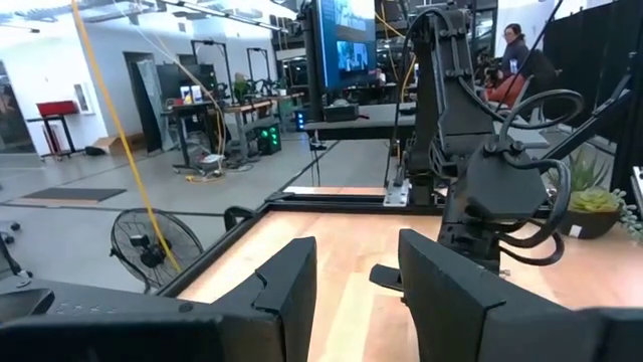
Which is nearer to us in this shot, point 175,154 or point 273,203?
point 273,203
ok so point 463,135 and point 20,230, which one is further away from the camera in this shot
point 20,230
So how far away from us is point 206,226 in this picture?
278cm
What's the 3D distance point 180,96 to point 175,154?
153cm
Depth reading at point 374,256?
56cm
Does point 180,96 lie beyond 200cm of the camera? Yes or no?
yes
